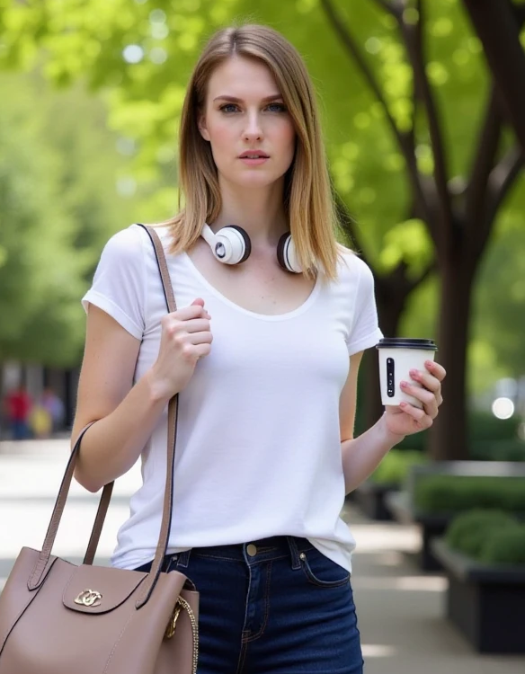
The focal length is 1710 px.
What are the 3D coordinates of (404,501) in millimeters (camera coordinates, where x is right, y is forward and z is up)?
(1237, 14898, -1425)

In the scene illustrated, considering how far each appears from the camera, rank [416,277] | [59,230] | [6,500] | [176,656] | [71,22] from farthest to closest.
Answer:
[59,230] → [416,277] → [6,500] → [71,22] → [176,656]

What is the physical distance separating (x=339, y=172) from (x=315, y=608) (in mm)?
20581

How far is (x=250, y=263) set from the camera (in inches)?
121

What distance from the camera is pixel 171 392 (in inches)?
110

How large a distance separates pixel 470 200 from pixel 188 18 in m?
3.94

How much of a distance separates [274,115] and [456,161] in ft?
63.4

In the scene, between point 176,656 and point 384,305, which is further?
point 384,305

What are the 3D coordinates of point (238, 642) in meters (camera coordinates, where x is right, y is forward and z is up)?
(-0.04, 2.89, -0.52)

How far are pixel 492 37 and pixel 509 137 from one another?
10.6 m

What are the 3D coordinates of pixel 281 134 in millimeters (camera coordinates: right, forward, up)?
(34, 3049, 360)

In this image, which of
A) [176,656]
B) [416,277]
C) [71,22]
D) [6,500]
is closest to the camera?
[176,656]

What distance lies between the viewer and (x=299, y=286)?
309 centimetres

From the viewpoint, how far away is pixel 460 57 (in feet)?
61.1

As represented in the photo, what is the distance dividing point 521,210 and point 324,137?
67.1 feet

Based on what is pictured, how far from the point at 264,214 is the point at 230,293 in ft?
0.75

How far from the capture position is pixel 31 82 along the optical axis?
47.6 meters

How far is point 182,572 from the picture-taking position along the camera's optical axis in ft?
9.34

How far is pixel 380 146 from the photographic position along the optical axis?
22434 mm

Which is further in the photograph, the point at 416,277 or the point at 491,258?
the point at 491,258

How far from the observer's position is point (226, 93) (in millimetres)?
3045

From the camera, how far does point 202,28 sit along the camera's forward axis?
18.0 metres
